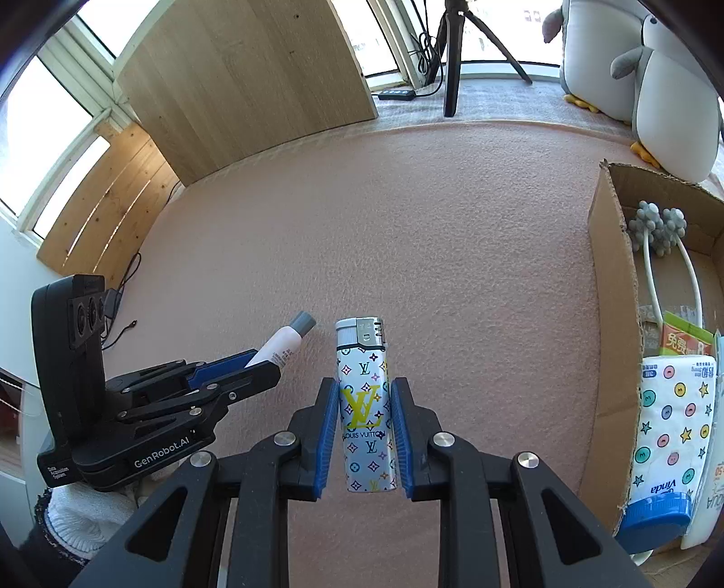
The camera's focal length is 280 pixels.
the patterned lighter near <365, 407> depth (millimeters) = 113
Distance (the patterned lighter near <365, 407>, pixel <572, 192>) (millimeters) = 245
nearest pick (pixel <476, 441>, pixel <283, 274>) = pixel <476, 441>
closest between pixel <572, 192> and pixel <204, 302> = pixel <572, 192>
viewer distance to pixel <269, 207> (millimeters) = 329
more distant of pixel <410, 315> / pixel <404, 78> = pixel <404, 78>
